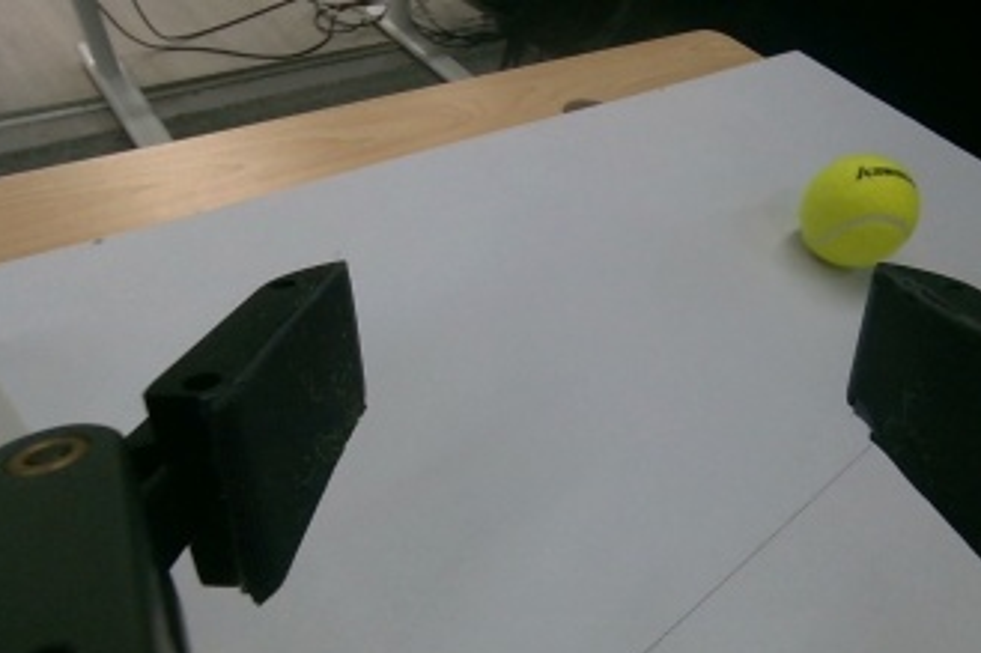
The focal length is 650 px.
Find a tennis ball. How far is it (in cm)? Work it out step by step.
Location: (857, 210)
Edges: (860, 156), (860, 266)
Span in pixels = 266 - 156 = 110 px
Actual span ~ 6.3 cm
Depth = focal length * actual span / span in pixels = 650 * 6.3 / 110 = 37.2 cm
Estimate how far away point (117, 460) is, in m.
0.065
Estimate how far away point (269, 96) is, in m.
1.623
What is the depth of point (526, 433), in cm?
28.0
